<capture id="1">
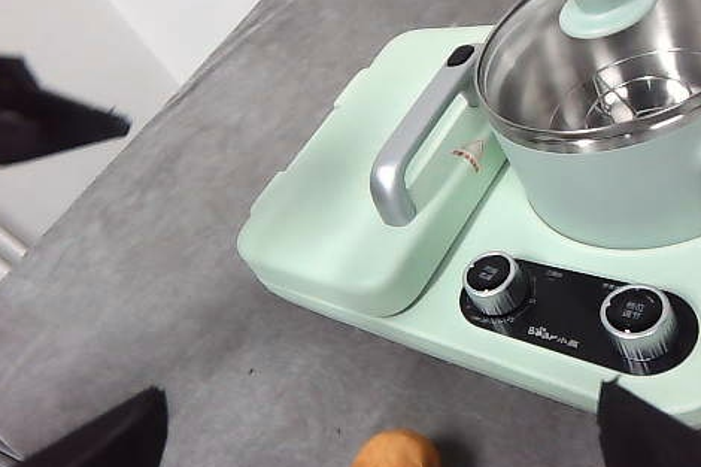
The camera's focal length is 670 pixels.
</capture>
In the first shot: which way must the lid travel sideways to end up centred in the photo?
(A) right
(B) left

(B) left

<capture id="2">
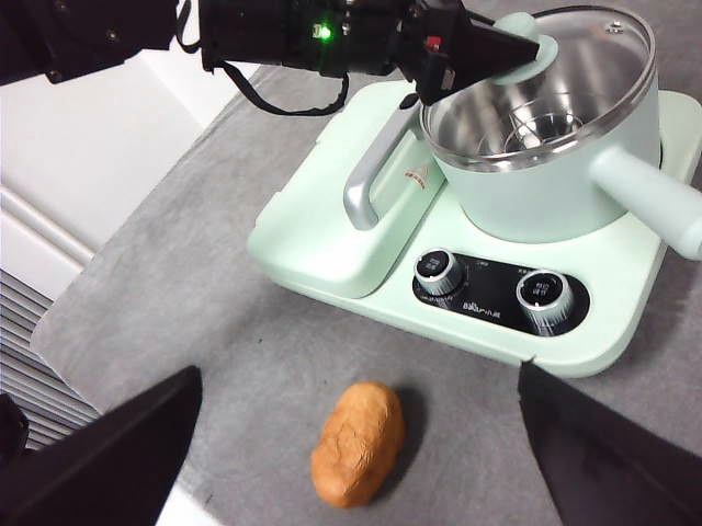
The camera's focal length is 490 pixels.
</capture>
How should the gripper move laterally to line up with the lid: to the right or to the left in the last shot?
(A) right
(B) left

(A) right

